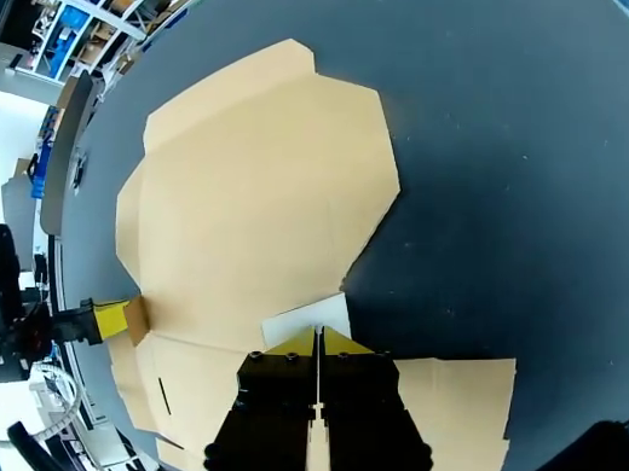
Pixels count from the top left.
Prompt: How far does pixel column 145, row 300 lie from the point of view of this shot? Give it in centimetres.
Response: 19.6 cm

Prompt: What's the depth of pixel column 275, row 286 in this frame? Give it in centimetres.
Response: 14.0 cm

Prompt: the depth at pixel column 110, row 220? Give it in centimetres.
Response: 24.9 cm

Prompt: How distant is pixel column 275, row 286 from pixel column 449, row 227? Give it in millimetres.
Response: 97 mm

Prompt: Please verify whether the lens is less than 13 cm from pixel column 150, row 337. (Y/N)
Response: N

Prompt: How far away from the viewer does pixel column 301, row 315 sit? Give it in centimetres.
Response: 12.3 cm

